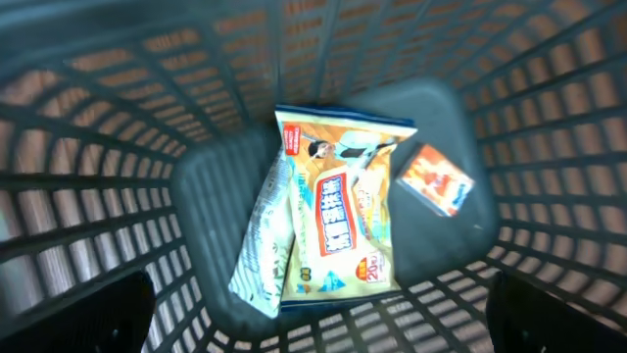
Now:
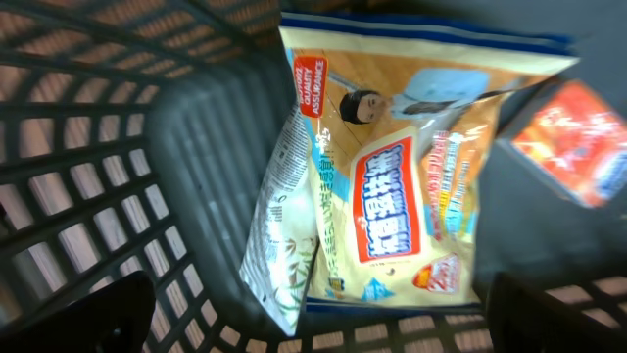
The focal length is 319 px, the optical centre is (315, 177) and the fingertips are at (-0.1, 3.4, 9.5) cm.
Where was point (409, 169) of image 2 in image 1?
[346, 192]
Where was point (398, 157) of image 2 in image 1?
[339, 184]
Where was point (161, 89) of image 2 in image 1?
[187, 149]
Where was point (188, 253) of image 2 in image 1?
[192, 268]
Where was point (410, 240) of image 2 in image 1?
[351, 239]
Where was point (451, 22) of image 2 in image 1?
[358, 111]
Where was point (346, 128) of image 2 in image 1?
[311, 161]
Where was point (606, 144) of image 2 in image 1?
[449, 178]
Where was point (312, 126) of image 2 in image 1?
[292, 160]
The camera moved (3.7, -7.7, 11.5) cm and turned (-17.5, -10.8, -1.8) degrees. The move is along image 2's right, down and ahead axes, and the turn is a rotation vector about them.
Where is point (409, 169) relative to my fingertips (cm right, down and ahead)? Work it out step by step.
Match in image 1: (346, 192)
Lens distortion: small
With the camera's turn undone = (346, 192) rotated by (17.5, 10.8, 1.8) degrees = (412, 93)
Disparity in y = 93 - 169 = -76 px
Pixels from centre = 93 - 177 = -84 px
Depth = (focal length * move down - pixels from centre * move ahead) / disparity = (319 * (-7.7) - (-84) * 11.5) / (-76) = (-2456.3 - (-966)) / (-76) = -1490.3 / (-76) = 19.6 cm
Right of the camera = (x - centre x) * depth / focal length = (409 - 315) * 19.6 / 319 = 5.8 cm
Down from the camera = (y - centre y) * depth / focal length = (169 - 177) * 19.6 / 319 = -0.5 cm
From the fingertips = (right, down, depth) - fingertips = (5.8, -0.5, 19.6) - (-0.1, 3.4, 9.5) = (5.9, -3.9, 10.1) cm
Between the fingers? no
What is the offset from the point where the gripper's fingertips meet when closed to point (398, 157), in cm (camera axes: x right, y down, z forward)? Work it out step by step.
Match in image 1: (339, 184)
Lens distortion: small
With the camera's turn undone = (339, 184) rotated by (17.5, 10.8, 1.8) degrees = (405, 84)
Disparity in y = 84 - 157 = -73 px
Pixels from centre = 84 - 177 = -93 px
Depth = (focal length * move down - pixels from centre * move ahead) / disparity = (319 * (-7.7) - (-93) * 11.5) / (-73) = (-2456.3 - (-1069.5)) / (-73) = -1386.8 / (-73) = 19.0 cm
Right of the camera = (x - centre x) * depth / focal length = (398 - 315) * 19.0 / 319 = 4.9 cm
Down from the camera = (y - centre y) * depth / focal length = (157 - 177) * 19.0 / 319 = -1.2 cm
From the fingertips = (right, down, depth) - fingertips = (4.9, -1.2, 19.0) - (-0.1, 3.4, 9.5) = (5.0, -4.6, 9.5) cm
Between the fingers? no
